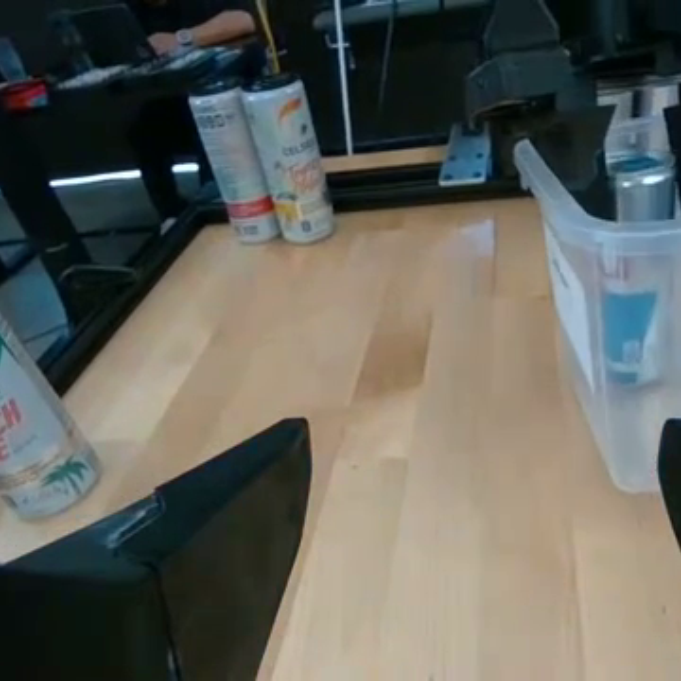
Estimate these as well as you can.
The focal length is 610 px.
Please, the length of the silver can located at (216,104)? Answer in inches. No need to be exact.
At its longest, the silver can located at (216,104) measures roughly 6 inches.
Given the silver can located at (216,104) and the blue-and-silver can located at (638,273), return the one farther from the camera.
Out of the silver can located at (216,104) and the blue-and-silver can located at (638,273), the one further from the camera is the silver can.
